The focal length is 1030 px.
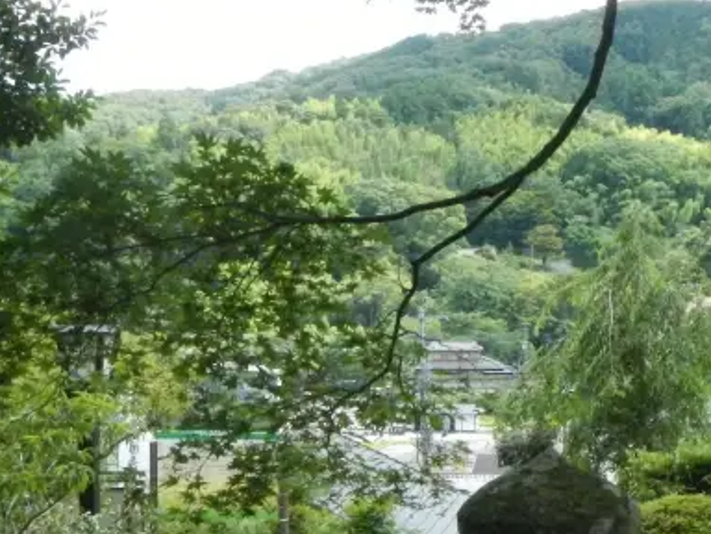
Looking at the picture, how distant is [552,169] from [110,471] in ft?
13.1

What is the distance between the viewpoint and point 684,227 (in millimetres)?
9068

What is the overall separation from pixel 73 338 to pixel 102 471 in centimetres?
340

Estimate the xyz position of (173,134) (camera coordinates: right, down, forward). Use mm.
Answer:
(-857, -633, 5119)

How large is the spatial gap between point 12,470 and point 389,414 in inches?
85.4

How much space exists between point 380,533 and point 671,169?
483cm

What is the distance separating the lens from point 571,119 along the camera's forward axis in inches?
91.3

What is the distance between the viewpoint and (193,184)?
9.00 feet

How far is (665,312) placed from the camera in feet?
28.7

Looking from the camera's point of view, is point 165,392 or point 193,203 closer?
point 193,203

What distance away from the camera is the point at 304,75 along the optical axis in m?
10.2

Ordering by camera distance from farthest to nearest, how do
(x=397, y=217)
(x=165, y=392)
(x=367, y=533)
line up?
(x=367, y=533), (x=165, y=392), (x=397, y=217)

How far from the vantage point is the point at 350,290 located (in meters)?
2.84

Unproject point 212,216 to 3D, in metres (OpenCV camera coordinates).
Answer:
(-0.36, -0.13, 2.73)

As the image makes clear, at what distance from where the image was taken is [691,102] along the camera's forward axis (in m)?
9.35

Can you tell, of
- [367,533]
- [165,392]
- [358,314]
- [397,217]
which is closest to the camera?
[397,217]

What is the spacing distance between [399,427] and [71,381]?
159 cm

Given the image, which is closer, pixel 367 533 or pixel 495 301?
pixel 495 301

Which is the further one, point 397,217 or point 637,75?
point 637,75

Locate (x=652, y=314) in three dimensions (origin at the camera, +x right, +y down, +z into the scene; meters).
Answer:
(2.60, 0.41, 8.75)

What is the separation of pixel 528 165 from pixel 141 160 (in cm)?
123

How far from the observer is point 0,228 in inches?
150

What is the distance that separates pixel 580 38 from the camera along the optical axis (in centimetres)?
834
